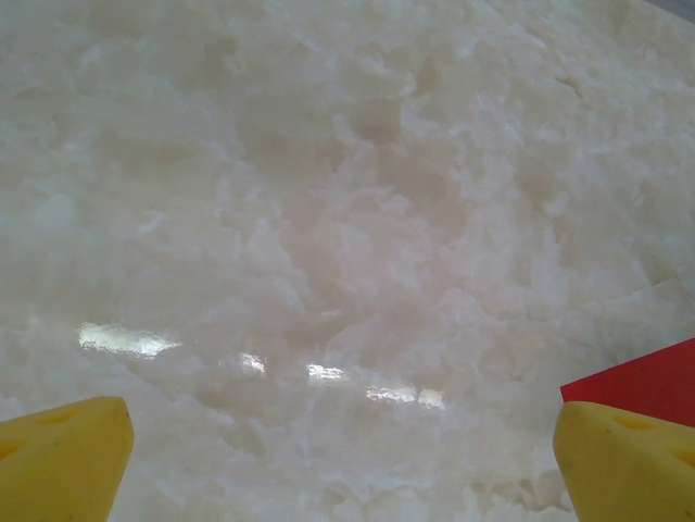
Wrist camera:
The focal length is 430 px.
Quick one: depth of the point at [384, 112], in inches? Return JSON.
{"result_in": 11.7}

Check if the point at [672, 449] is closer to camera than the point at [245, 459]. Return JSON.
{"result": true}

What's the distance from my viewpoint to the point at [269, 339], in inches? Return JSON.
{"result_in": 10.0}

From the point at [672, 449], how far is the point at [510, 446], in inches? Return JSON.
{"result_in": 9.6}

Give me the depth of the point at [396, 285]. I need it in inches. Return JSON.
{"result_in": 11.1}

